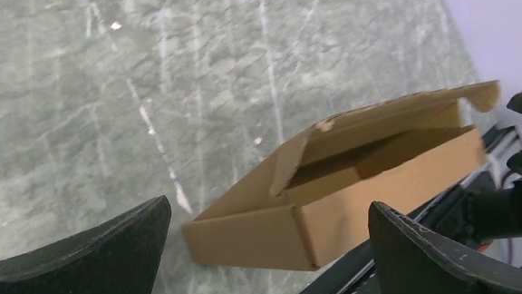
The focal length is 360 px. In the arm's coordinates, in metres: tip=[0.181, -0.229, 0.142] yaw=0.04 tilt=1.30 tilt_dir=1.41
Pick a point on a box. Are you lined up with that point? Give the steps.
Box: pixel (295, 214)
Where the gripper would land if lowered straight down: (163, 240)
Offset right in the image ~ 0.014 m
Offset up in the image ~ -0.002 m
Image right, in the arm's axes = (cos(yaw), sin(yaw)) = (cos(0.04), sin(0.04)) = (0.999, 0.040)
Image up, in the arm's axes = (-sin(yaw), cos(yaw)) = (-0.040, 0.999)
Move = offset right * image right + offset up * image up = 0.014 * (0.999, 0.040) + (-0.002) * (-0.040, 0.999) = (0.014, -0.001) m
New position = tip + move = (0.181, -0.229) + (0.014, -0.001) = (0.195, -0.230) m
Distance to move = sqrt(0.014**2 + (-0.001)**2) = 0.014 m
Lined up (within 0.02 m)? 0.014 < 0.02, so yes
